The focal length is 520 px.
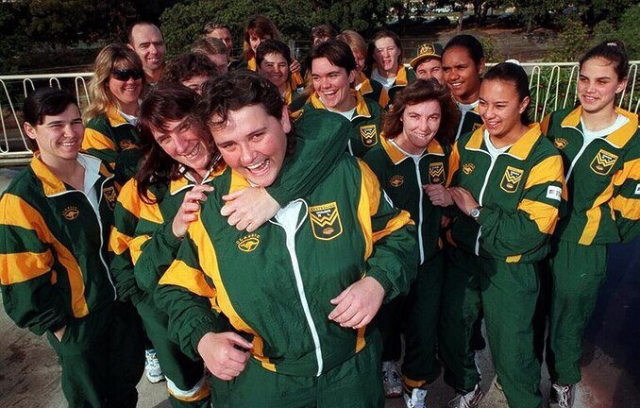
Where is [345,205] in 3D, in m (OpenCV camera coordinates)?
(0.09, 0.01, 1.90)

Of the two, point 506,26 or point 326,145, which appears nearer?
point 326,145

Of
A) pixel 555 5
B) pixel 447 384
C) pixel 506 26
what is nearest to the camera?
pixel 447 384

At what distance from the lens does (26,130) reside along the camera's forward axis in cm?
267

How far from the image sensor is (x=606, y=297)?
14.4ft

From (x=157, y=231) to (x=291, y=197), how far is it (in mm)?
838

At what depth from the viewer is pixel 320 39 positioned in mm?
5289

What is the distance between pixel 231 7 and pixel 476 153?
24183 mm

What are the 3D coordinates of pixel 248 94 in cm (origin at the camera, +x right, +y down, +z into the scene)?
(-24, -36, 174)

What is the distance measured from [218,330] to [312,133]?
2.64 feet

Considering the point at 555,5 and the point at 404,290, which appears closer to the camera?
the point at 404,290

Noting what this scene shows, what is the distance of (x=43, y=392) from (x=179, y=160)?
2166mm

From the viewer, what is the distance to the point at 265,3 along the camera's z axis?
25172mm

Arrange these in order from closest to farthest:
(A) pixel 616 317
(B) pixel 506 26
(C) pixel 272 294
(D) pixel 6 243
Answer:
(C) pixel 272 294, (D) pixel 6 243, (A) pixel 616 317, (B) pixel 506 26

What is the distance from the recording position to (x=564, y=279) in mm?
3029

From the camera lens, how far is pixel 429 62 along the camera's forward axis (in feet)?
13.0

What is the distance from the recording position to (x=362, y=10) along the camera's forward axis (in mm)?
37344

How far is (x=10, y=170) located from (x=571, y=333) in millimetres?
7314

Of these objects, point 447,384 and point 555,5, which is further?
point 555,5

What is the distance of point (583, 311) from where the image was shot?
307 cm

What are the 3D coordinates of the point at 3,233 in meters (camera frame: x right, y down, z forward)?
(-1.46, 0.14, 2.39)

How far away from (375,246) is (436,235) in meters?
1.10

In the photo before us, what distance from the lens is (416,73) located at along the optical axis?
4156 mm
